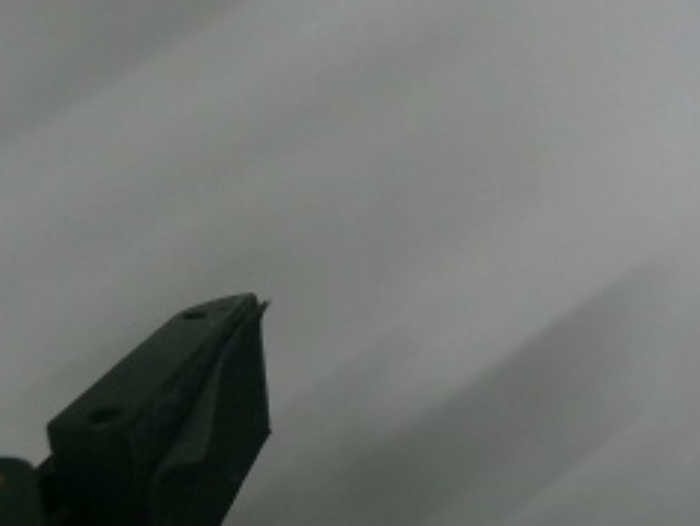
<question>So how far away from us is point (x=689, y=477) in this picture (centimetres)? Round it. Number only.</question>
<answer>12</answer>
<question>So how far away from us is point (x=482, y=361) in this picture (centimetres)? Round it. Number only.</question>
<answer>12</answer>
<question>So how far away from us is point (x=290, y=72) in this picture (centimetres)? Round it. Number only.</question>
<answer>13</answer>
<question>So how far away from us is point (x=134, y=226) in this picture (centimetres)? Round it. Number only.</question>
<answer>13</answer>
